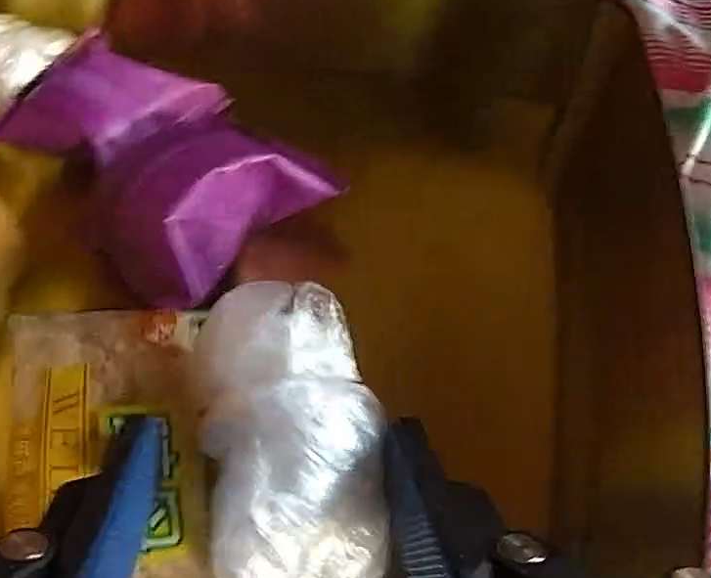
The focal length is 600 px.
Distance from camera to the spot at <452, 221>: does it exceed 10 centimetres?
Yes.

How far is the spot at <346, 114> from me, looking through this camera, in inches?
7.5

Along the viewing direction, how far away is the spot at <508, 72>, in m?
0.180

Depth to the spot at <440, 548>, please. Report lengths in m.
0.083

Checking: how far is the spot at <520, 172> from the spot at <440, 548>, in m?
0.131

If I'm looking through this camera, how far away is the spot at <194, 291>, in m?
0.134

